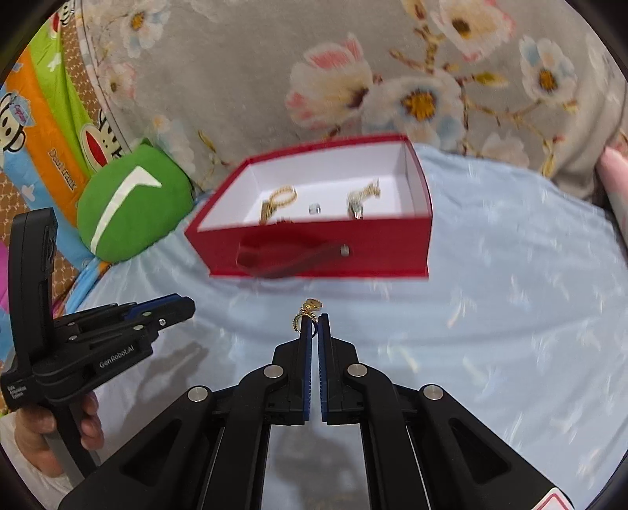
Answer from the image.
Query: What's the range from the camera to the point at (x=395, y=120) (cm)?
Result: 40.0 cm, roughly.
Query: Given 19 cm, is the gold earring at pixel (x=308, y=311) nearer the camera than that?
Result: Yes
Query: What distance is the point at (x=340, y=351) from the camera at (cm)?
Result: 9.2 cm from the camera.
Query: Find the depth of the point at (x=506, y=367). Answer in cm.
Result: Somewhere near 16.6 cm.
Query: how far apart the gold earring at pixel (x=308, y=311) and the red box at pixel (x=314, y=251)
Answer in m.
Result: It's about 0.139 m.
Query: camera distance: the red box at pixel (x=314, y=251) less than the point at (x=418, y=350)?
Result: No
